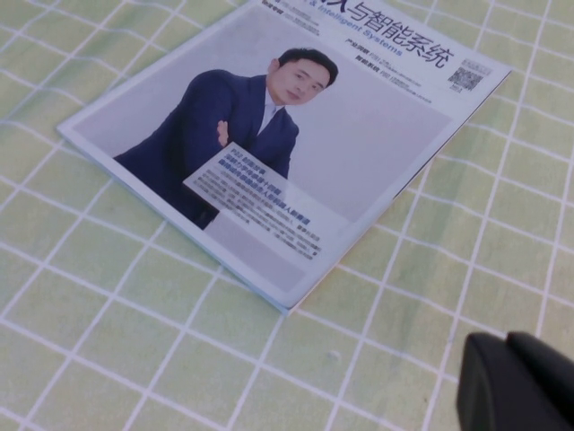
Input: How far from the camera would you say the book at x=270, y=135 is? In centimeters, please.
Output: 40.1 centimetres
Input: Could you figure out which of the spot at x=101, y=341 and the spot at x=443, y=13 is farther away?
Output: the spot at x=443, y=13
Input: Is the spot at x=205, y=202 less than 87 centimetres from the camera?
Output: yep
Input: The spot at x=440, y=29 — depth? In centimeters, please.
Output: 48.1 centimetres
